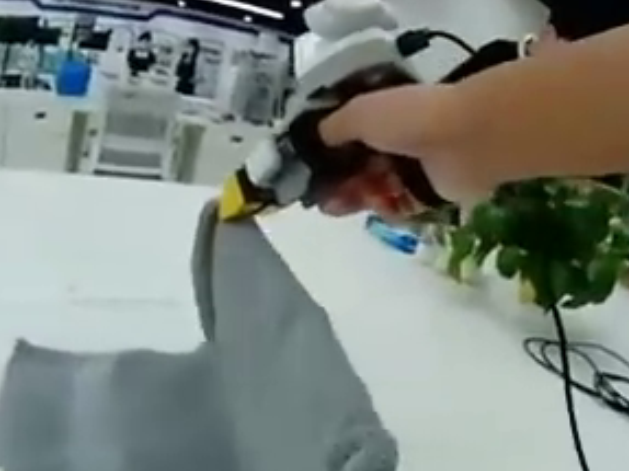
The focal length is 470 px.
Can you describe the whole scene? A person's arm reaches in from the right, holding a gripper device with a yellow tip that pinches a grey cloth above a white table. A leafy green plant and a black cable are on the right. The background shows a bright room with white furniture and various equipment.
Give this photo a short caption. Lifting a grey cloth with a gripper
Report the depth value at the green plant at (553,231). Give it in centimeters. 71
The grey towel at (165,450) — depth (centimeters)? 31
Please tell me the depth of the surface at (90,150) as seen from the camera. Give it in centimeters. 246
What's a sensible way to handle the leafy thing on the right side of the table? Gently, without crushing the leaves
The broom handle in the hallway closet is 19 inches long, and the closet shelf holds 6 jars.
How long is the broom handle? The broom handle is 19 inches long.
Could you estimate how far the surface at (292,253) is from the camera (centimeters)? 83
